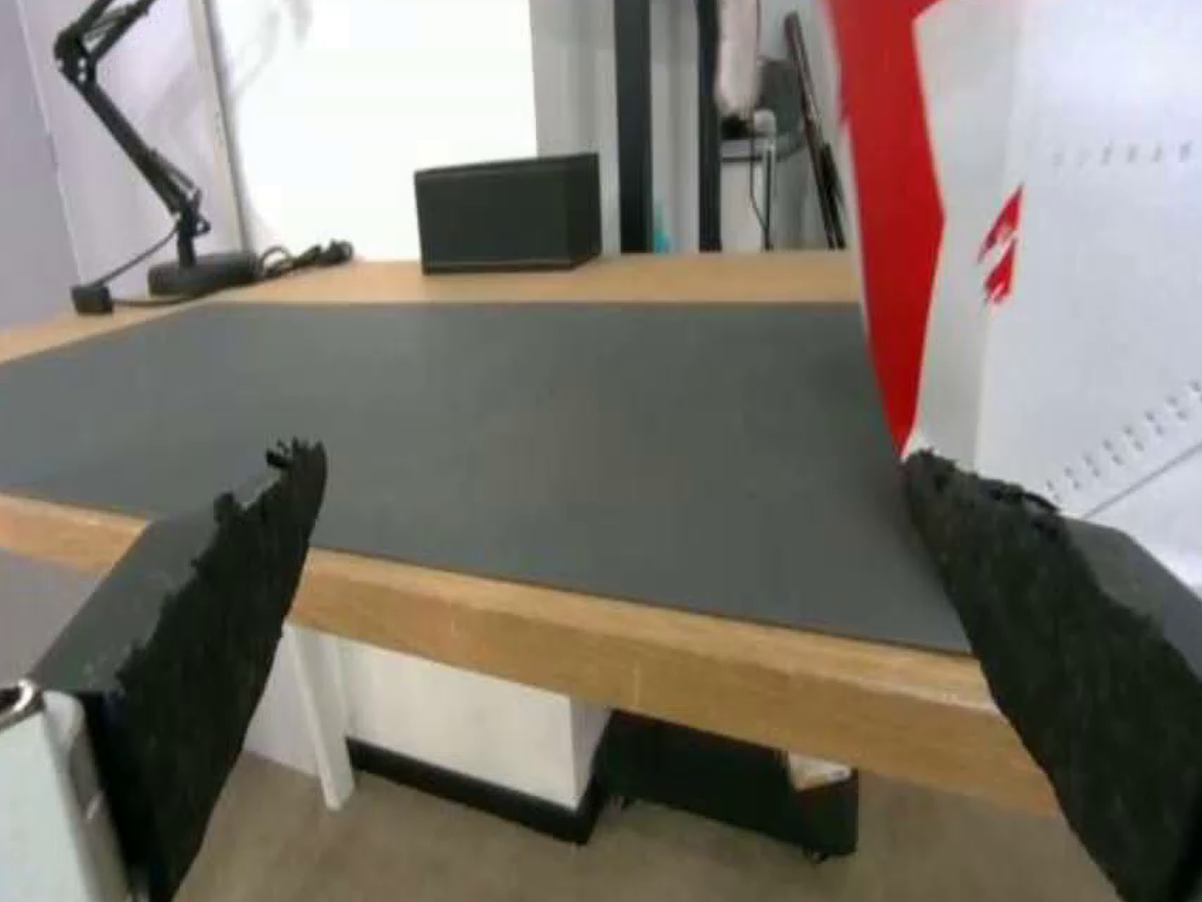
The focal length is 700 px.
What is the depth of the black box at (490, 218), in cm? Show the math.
Actual span ≈ 22.4 cm
Edge pixels: (419, 225), (600, 208)
Span in the image = √((600 - 419)² + (225 - 208)²) = 182 px
Distance from the camera = focal length × actual span / span in the image = 700 × 22.4 / 182 = 86.2 cm
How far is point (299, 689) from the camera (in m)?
1.329
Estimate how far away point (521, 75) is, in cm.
89.9
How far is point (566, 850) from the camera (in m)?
1.209
